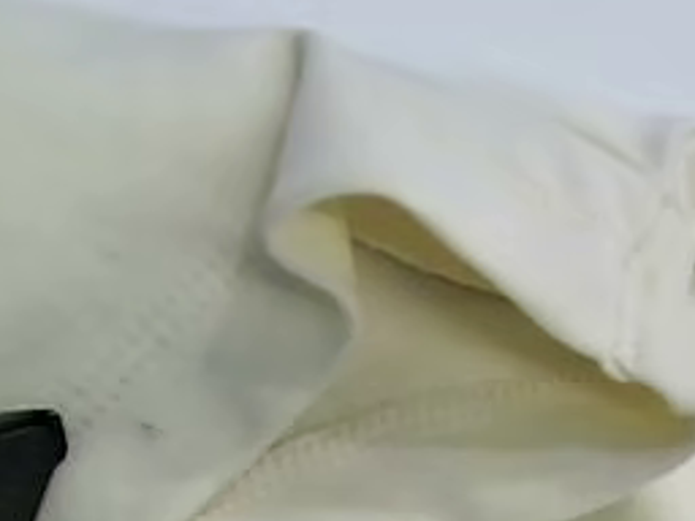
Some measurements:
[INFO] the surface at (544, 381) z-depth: 0.106 metres
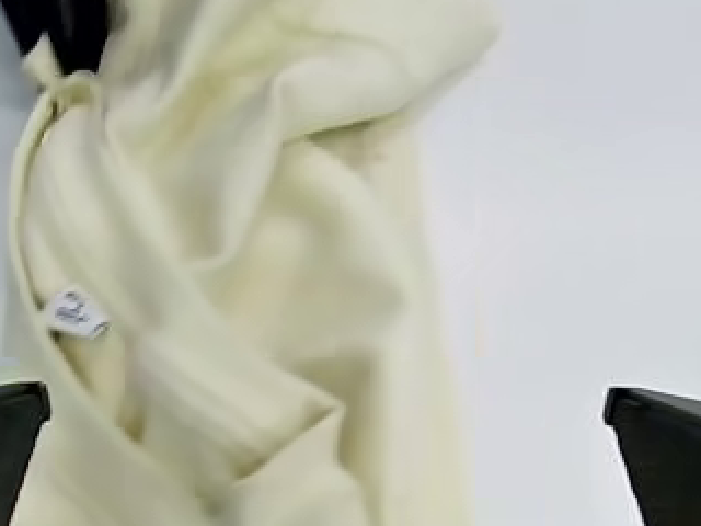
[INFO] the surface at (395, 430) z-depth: 0.169 metres
